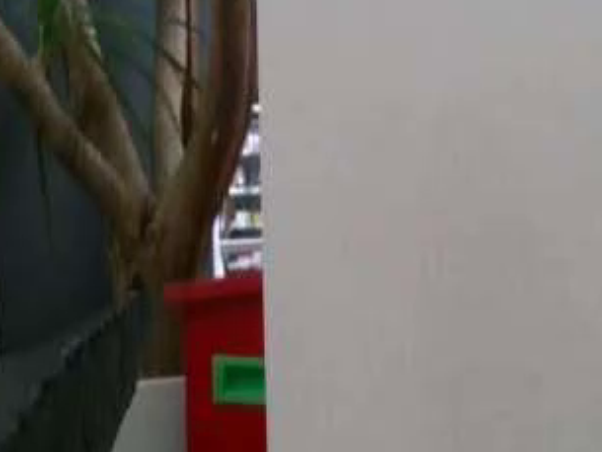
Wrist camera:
Q1. Tell me the distance between the camera and the surface at 567,389. Round it. Spell it out.
A1. forty-three centimetres

Q2. Compute the norm of the vector from the surface at 115,214 to the surface at 423,60. Round it. Spell it out.
A2. sixty centimetres

Q3. From where this photo was taken, how far away is the surface at 571,381? Round it. Spell it out.
A3. forty-three centimetres

